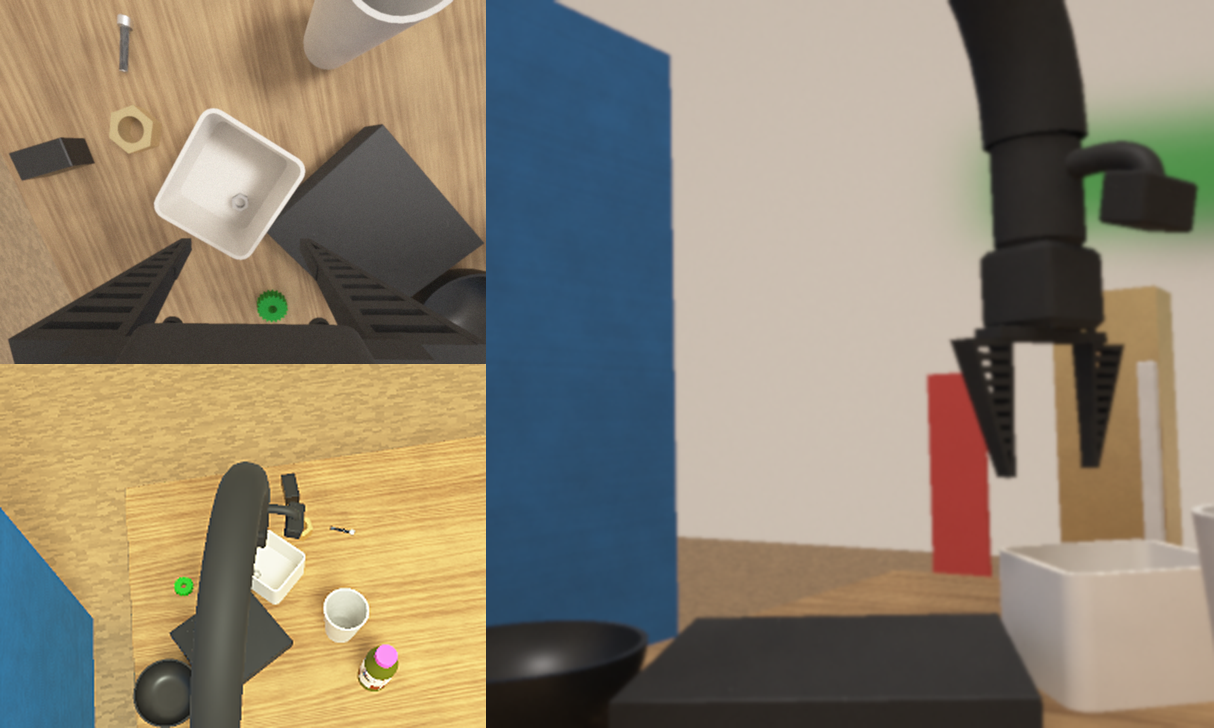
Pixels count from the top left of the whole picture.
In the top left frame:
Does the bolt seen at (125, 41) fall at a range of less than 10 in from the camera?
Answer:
Yes
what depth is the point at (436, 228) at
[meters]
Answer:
I'd estimate 0.185 m.
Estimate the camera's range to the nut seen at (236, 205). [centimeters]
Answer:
That's 20.7 cm.
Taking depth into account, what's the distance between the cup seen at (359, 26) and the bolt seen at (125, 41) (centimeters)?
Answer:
About 18.9 cm, straight-line.
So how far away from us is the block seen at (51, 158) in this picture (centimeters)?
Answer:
Approximately 18.1 cm.
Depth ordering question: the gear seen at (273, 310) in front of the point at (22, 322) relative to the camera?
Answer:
Yes
